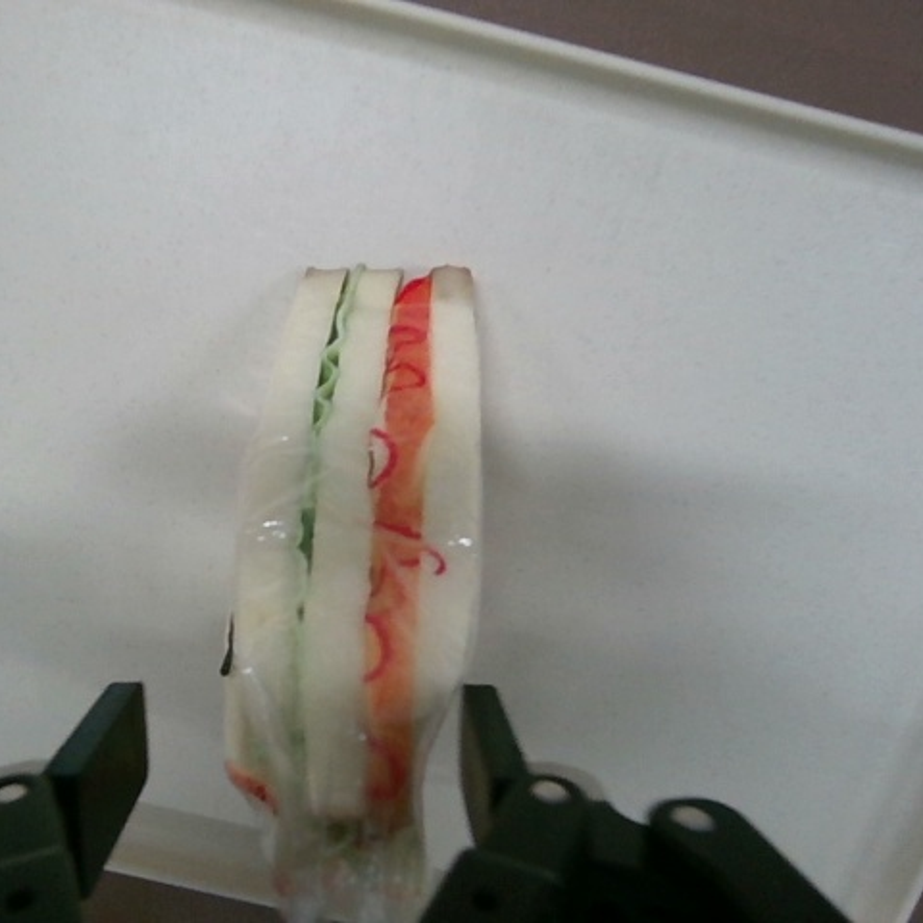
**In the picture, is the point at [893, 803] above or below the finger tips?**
below

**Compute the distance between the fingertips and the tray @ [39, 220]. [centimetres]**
15.0 cm

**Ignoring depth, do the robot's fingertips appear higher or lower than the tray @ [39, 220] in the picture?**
lower

